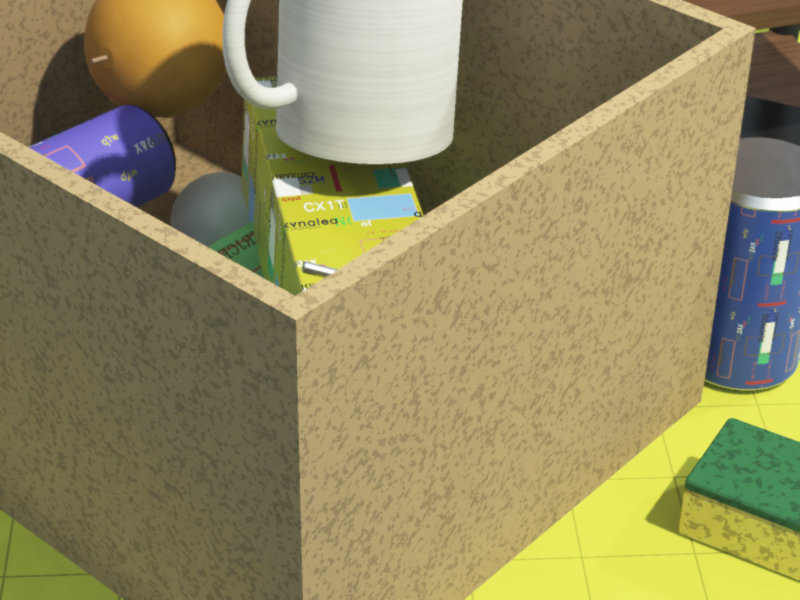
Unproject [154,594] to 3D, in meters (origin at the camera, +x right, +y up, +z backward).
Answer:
(-0.110, -0.132, -0.816)

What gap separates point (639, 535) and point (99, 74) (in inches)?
15.08

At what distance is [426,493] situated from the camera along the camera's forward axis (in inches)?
30.43

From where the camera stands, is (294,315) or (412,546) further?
(412,546)

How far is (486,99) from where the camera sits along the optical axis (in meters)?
0.95

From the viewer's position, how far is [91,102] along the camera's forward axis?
1.08m

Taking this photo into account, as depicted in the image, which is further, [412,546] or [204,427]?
[412,546]

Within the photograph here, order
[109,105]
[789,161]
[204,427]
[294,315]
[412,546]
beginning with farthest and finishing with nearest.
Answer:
[109,105] → [789,161] → [412,546] → [204,427] → [294,315]

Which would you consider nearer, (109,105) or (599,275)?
(599,275)

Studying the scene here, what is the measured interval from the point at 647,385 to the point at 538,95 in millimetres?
157

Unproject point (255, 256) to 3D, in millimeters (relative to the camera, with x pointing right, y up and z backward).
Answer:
(-75, 23, -945)

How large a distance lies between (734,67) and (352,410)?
0.26 m

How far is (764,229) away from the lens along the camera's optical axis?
0.90m

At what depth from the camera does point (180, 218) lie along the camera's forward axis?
101.5 centimetres

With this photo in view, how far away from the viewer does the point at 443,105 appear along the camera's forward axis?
860mm

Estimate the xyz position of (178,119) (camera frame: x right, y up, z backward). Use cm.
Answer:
(-13.9, 11.4, -114.8)

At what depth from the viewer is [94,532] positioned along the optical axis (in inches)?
32.64

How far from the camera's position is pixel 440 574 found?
0.81 m

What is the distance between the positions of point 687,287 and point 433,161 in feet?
0.59

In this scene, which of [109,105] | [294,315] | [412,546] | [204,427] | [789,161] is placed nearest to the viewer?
[294,315]

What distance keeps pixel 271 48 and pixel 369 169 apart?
0.19 meters

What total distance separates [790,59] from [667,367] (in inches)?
15.94

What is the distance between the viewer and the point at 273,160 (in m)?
0.89
